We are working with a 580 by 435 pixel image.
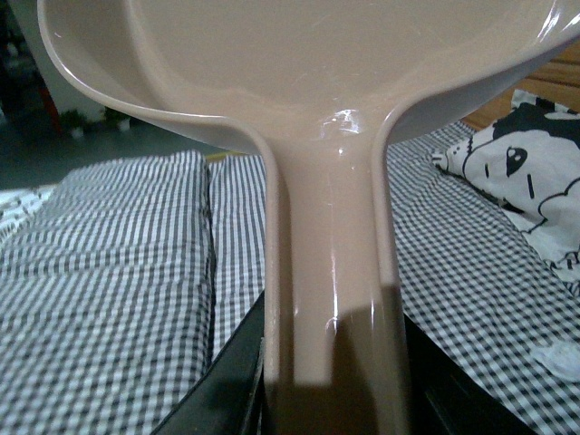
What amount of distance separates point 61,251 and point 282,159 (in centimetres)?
92.7

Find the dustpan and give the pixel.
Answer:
(335, 136)

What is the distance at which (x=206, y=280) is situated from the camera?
2.460 ft

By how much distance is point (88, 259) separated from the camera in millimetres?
808

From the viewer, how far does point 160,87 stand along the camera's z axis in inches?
6.94

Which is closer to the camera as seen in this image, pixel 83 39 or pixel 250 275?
pixel 83 39

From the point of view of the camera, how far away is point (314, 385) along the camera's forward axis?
7.5cm

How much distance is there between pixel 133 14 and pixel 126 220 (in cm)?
83.8

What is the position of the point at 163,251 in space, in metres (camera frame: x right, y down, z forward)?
(-0.282, 0.066, 0.807)

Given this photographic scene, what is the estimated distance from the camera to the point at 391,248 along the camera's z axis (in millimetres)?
80

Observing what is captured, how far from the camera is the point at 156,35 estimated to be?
0.181 metres

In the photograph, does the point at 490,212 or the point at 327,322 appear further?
the point at 490,212

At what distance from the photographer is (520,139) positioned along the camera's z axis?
2.732 feet

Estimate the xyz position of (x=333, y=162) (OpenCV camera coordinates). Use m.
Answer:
(0.012, -0.017, 0.102)

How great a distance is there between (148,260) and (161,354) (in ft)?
0.882

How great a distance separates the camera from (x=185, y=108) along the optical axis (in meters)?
0.171

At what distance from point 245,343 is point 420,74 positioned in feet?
0.442

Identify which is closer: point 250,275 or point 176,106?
point 176,106
